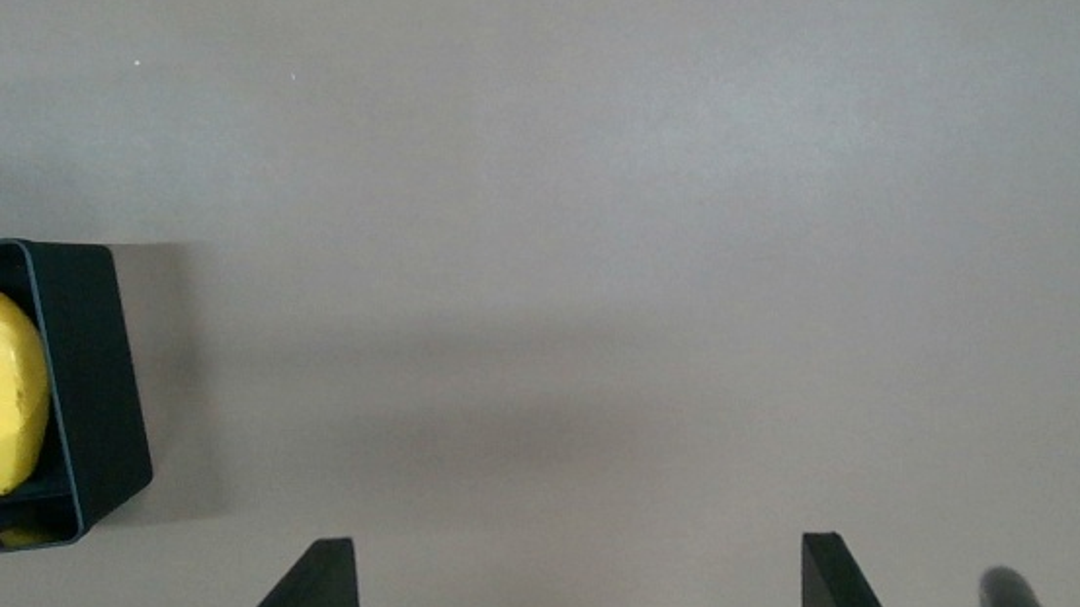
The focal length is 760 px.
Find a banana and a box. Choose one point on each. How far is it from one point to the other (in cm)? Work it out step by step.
Banana: pixel (16, 389), depth ≈ 57.8 cm
Box: pixel (98, 367), depth ≈ 63.1 cm
Offset across the image ≈ 2.8 cm
Depth offset = 63.1 - 57.8 = 5.3 cm
Straight-line distance = √(offset across the image² + depth offset²) = √(2.8² + 5.3²) = 6.0 cm
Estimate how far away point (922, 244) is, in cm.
65.1
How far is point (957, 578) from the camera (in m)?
0.679
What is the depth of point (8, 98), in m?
0.664
